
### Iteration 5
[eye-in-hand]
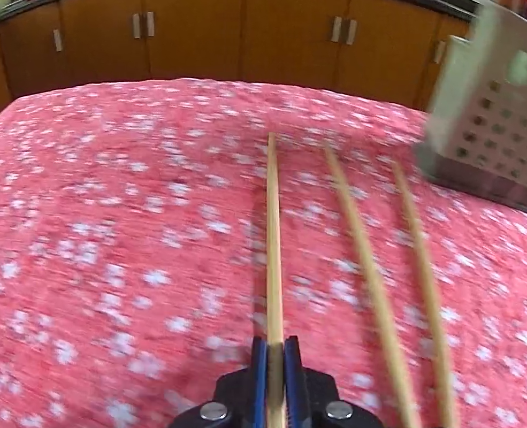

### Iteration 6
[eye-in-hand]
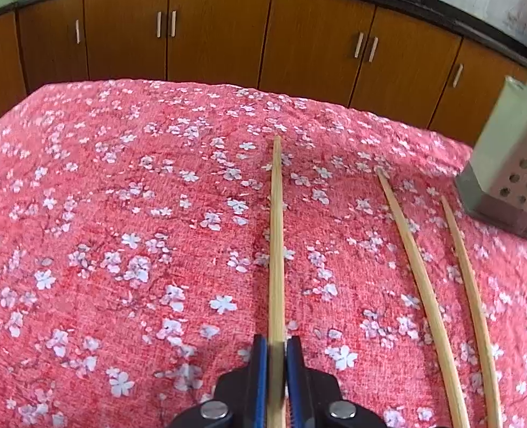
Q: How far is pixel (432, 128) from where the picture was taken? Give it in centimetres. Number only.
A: 133.4
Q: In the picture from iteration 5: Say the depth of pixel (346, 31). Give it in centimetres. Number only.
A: 113.1
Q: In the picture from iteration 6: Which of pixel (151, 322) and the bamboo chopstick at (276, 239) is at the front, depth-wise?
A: pixel (151, 322)
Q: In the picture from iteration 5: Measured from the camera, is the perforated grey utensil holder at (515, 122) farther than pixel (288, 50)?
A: no
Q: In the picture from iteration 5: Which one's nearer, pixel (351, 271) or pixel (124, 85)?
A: pixel (351, 271)
